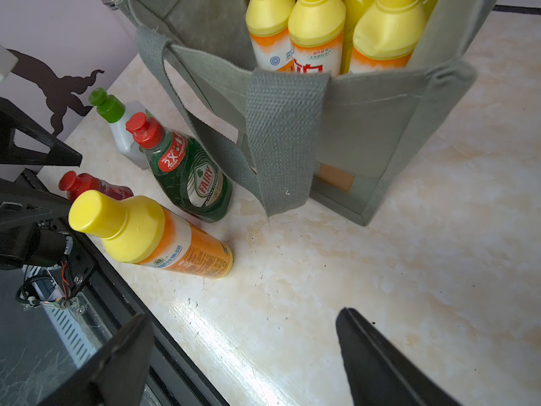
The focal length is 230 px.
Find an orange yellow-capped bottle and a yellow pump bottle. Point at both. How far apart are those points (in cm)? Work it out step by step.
Orange yellow-capped bottle: at (146, 235), depth: about 18.0 cm
Yellow pump bottle: at (318, 17), depth: about 20.5 cm
Offset across the image: about 23.0 cm
Depth offset = 20.5 - 18.0 = 2.5 cm
Total distance = sqrt(offset across the image^2 + depth offset^2) = sqrt(23.0^2 + 2.5^2) = 23.1 cm
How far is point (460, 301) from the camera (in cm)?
26.4
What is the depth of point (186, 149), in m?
0.275
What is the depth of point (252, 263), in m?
0.350
